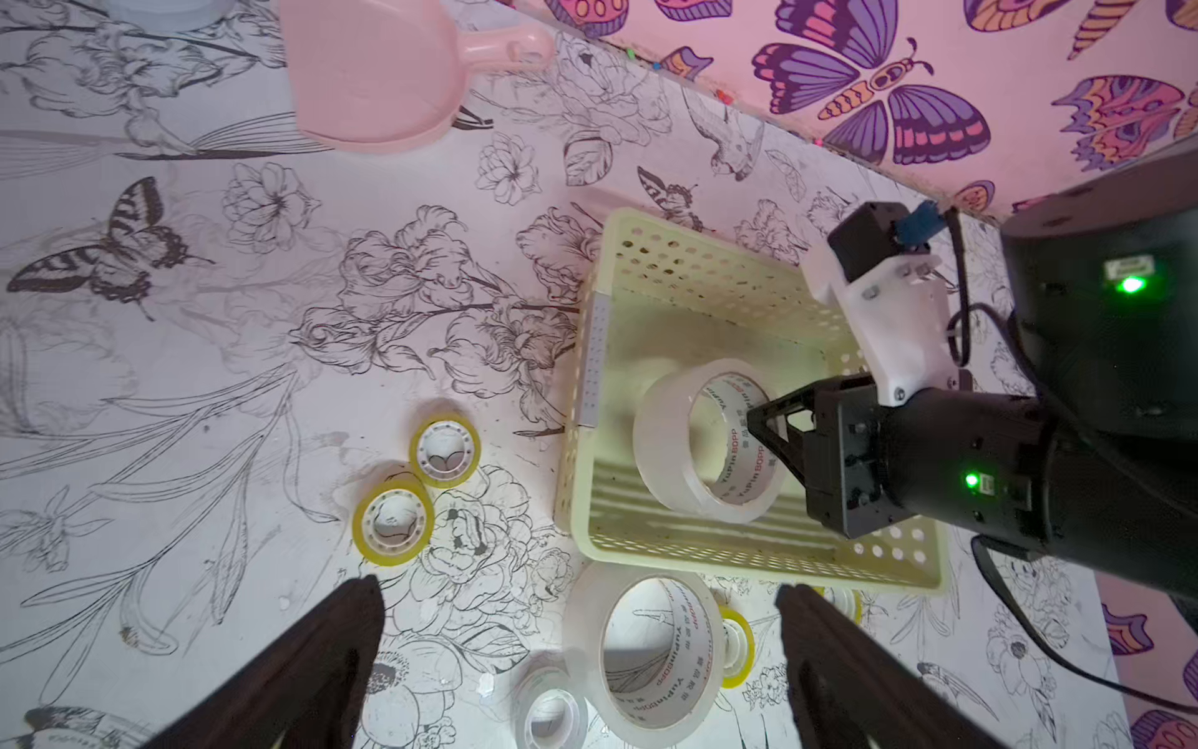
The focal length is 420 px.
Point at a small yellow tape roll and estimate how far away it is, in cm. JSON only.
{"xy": [393, 516], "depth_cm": 27.0}
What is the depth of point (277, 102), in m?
0.308
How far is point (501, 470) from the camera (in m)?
0.300
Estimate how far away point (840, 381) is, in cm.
22.0
